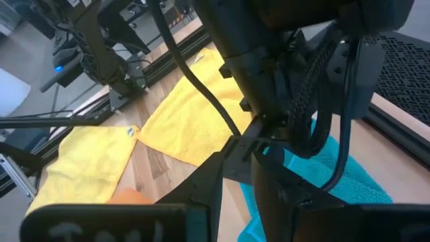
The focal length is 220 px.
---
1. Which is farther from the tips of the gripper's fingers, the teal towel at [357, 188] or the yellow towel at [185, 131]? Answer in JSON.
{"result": "yellow towel"}
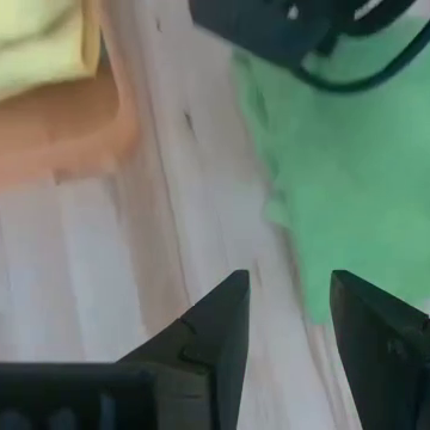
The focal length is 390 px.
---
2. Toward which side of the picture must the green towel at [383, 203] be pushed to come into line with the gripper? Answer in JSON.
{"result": "left"}
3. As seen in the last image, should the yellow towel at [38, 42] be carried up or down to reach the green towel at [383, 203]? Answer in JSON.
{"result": "down"}
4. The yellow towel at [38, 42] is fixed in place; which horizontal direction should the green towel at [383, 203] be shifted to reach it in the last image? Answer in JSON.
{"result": "left"}
